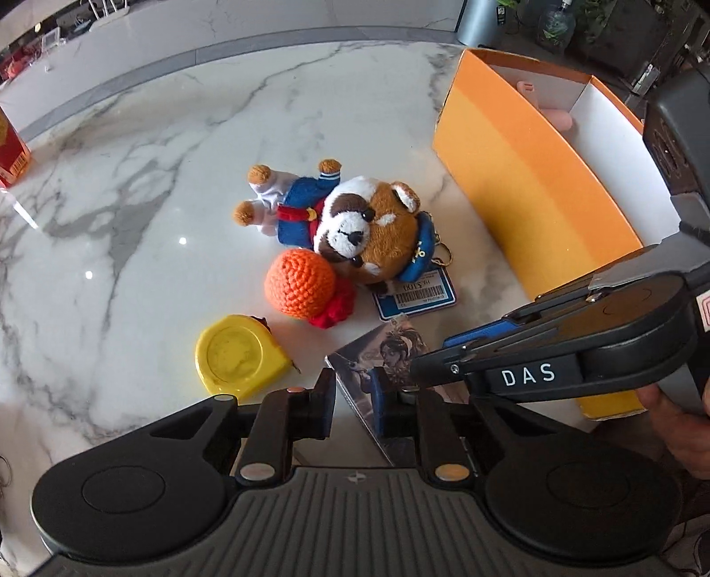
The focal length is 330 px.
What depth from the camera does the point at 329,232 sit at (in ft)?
0.64

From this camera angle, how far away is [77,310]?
7.84 inches

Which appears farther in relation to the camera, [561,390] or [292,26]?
[292,26]

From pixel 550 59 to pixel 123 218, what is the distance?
257.0 centimetres

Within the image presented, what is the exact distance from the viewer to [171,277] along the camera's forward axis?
22.1cm

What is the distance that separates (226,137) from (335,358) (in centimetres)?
24.5

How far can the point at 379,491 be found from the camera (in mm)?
55

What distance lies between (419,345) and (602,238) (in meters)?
0.14

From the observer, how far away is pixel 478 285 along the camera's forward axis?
0.808ft

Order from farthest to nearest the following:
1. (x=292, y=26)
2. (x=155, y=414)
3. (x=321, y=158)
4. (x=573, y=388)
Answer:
(x=292, y=26)
(x=321, y=158)
(x=155, y=414)
(x=573, y=388)

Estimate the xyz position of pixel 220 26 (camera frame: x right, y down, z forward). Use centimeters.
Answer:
(-61.2, -121.9, 102.8)

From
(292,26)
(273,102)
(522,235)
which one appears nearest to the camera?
(522,235)

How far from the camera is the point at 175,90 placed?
31.9cm

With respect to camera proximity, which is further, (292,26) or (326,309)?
(292,26)

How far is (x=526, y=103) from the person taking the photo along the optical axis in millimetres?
175

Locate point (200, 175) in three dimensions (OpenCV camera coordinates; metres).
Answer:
(-0.141, -0.110, 0.262)

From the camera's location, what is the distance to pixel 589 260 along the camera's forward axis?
6.84 inches

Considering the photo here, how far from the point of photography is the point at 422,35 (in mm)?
1316

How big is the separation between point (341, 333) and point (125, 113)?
391mm

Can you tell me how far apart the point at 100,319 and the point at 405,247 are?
232mm

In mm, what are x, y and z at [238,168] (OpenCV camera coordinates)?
(-105, -115, 269)

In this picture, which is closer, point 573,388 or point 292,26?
point 573,388

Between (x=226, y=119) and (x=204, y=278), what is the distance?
0.631ft
